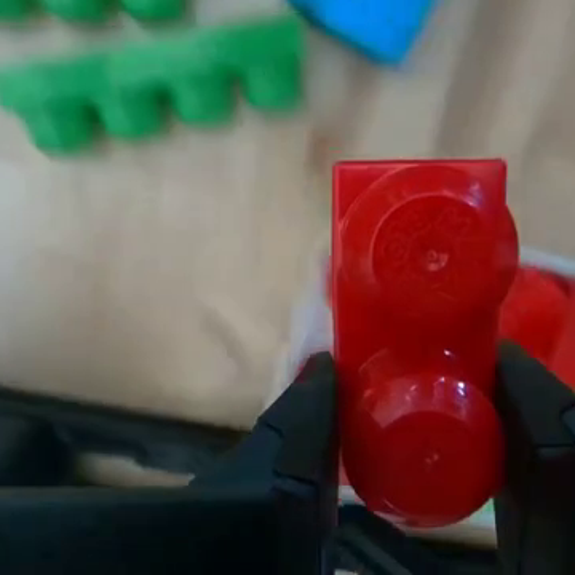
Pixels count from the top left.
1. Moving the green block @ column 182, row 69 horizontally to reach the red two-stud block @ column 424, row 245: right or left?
Right
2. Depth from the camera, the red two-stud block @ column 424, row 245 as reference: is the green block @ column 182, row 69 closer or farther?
Farther
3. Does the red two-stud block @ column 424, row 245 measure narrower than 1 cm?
No
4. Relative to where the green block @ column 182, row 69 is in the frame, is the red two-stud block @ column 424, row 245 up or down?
Down
